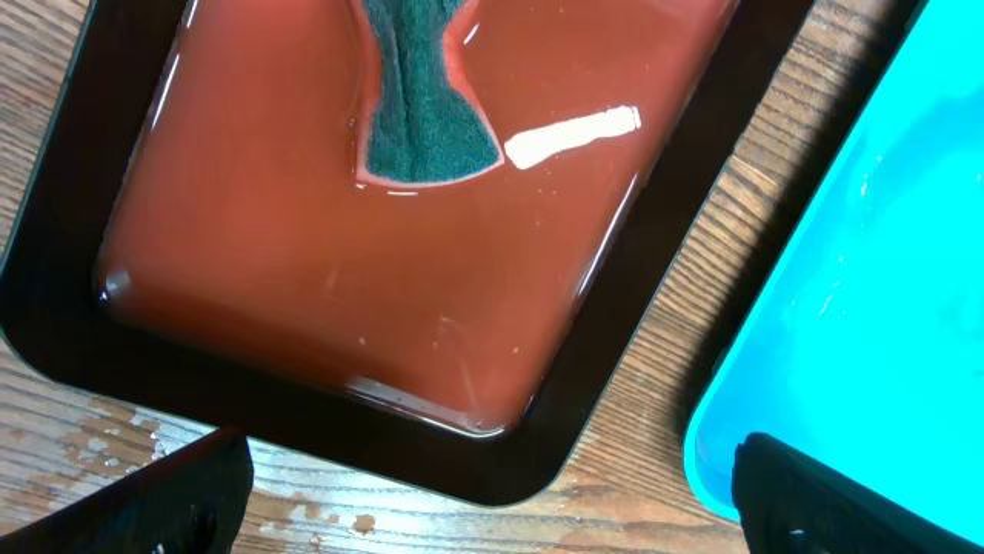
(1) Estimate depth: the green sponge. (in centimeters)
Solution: Roughly 16.1 centimetres.
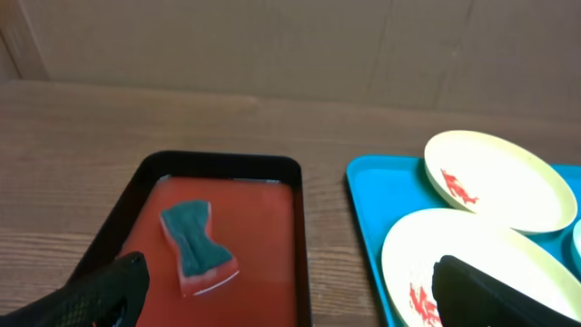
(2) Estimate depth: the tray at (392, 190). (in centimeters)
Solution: Roughly 39.5 centimetres.
